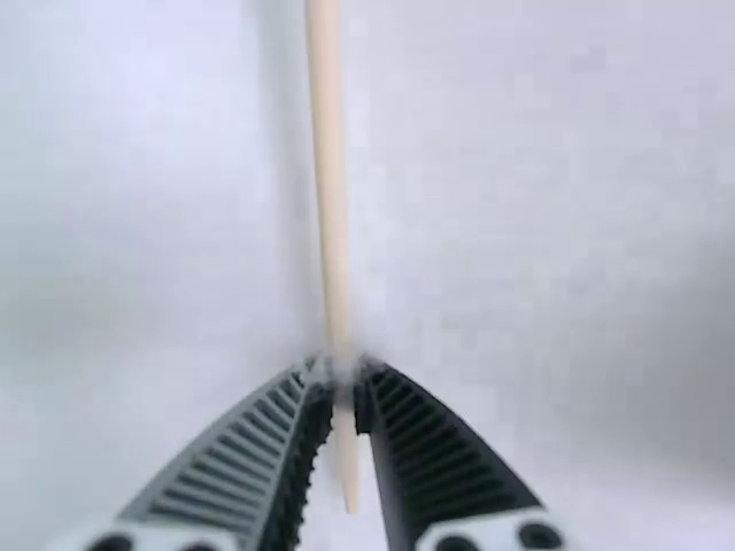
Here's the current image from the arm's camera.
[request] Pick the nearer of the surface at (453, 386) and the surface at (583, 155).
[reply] surface at (583, 155)
